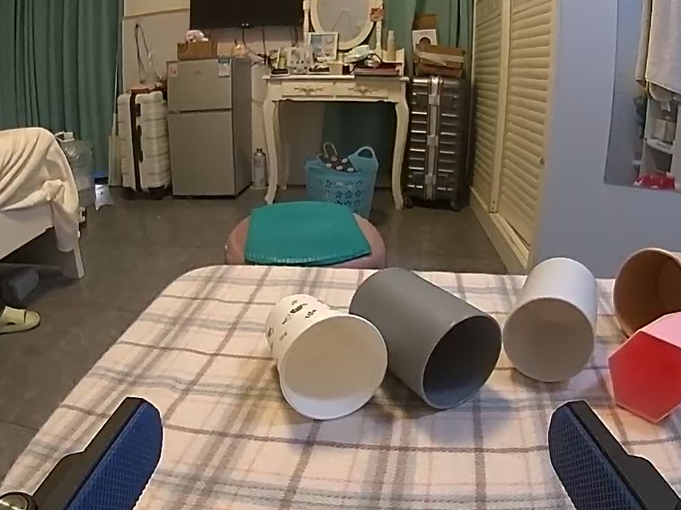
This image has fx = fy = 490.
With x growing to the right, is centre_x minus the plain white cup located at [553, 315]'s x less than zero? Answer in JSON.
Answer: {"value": "yes"}
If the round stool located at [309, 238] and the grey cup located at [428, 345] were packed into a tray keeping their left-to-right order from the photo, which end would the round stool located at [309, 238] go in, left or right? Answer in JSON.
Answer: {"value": "left"}
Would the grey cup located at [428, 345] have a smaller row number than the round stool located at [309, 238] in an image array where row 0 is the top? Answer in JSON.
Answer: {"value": "no"}
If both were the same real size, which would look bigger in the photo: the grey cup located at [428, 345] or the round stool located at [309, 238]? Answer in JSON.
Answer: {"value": "the grey cup"}
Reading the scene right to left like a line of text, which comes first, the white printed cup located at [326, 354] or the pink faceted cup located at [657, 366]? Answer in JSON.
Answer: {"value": "the pink faceted cup"}
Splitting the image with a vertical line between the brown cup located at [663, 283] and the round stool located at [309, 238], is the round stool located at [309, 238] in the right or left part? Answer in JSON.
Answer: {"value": "left"}
